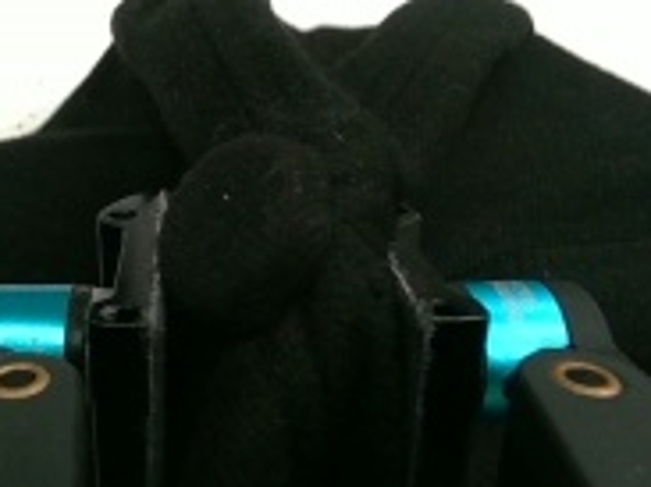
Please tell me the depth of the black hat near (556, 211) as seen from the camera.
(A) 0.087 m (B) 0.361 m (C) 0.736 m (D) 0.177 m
D
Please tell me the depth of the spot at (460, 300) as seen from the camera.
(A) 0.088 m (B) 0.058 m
A
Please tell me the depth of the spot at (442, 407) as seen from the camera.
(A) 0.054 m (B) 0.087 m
B
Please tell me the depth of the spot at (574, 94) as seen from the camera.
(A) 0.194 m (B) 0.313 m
A
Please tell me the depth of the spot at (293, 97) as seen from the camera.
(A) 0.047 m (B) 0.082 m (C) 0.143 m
C
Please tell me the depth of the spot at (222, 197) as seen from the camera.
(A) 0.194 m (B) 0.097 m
B
